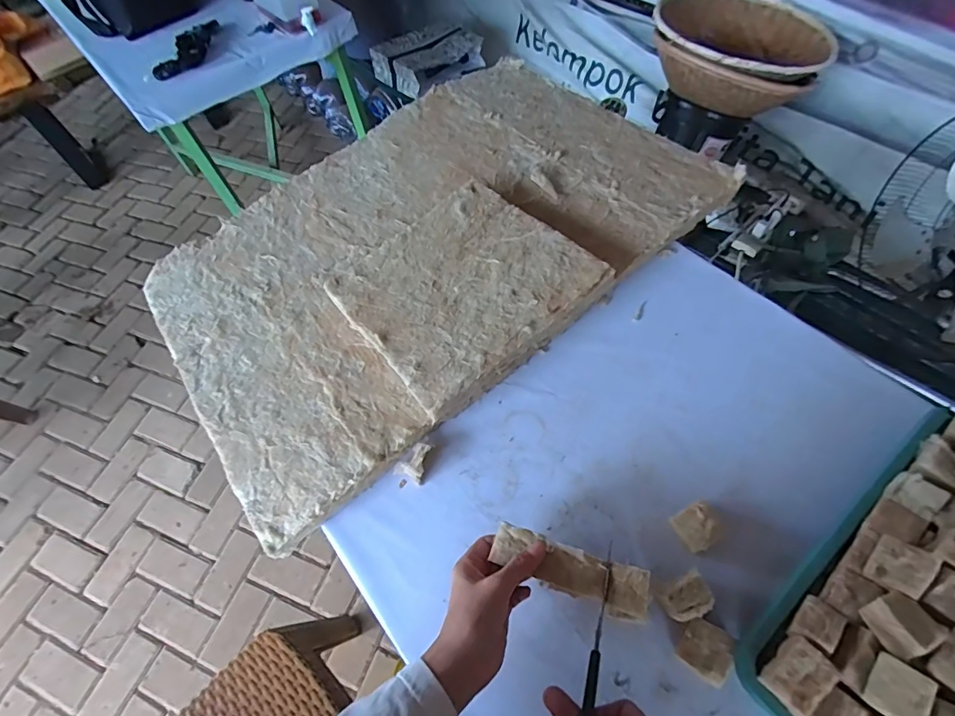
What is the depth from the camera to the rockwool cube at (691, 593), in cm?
43.6
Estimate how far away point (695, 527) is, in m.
0.457
